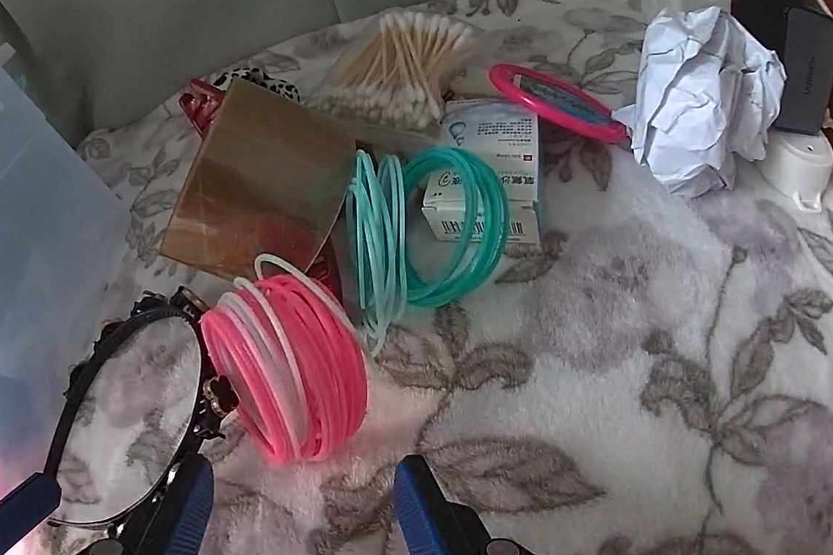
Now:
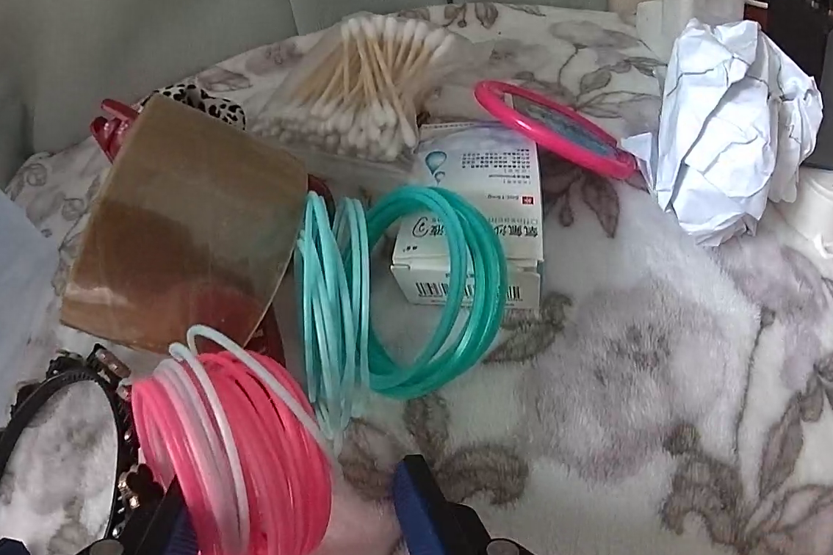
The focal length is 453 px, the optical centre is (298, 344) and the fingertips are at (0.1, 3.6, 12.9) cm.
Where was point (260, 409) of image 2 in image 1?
[313, 326]
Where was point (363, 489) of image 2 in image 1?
[400, 378]
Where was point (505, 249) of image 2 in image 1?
[508, 193]
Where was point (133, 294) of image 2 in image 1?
[222, 228]
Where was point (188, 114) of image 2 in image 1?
[262, 92]
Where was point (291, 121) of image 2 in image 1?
[341, 99]
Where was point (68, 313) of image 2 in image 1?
[170, 244]
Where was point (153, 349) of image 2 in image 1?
[234, 272]
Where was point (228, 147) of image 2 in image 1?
[294, 118]
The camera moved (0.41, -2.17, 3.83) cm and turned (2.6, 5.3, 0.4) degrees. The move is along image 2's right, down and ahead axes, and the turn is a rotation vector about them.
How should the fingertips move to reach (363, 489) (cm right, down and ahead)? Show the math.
In image 1: (400, 378)
Lens distortion: small
Corrected for the turn = (400, 378) rotated by (-2.6, -5.3, -0.4) degrees = (357, 397)
Shift in y = 397 − 489 = -92 px
Pixels from centre = 397 − 344 = 53 px
Depth = (focal length × move down − pixels from centre × move ahead) ÷ shift = (453 × (-2.17) − 53 × 3.83) ÷ (-92) = (-983.01 − 202.99) ÷ (-92) = -1186 ÷ (-92) = 12.9 cm
Right of the camera ≈ 1.9 cm
Down from the camera ≈ 4.3 cm
From the fingertips = (right, down, depth) − fingertips = (1.9, 4.3, 12.9) − (0.1, 3.6, 12.9) = (1.8, 0.7, 0.0) cm
If I closed now, would that point be between the fingertips? yes
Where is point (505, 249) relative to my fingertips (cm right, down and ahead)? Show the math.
In image 1: (508, 193)
Lens distortion: too large to triangulate
Depth ≈ 11.3 cm
Right of the camera ≈ 5.7 cm
Down from the camera ≈ -2.6 cm
From the fingertips = (right, down, depth) − fingertips = (5.7, -2.6, 11.3) − (0.1, 3.6, 12.9) = (5.6, -6.2, -1.6) cm
If I closed now, would that point be between the fingertips? no
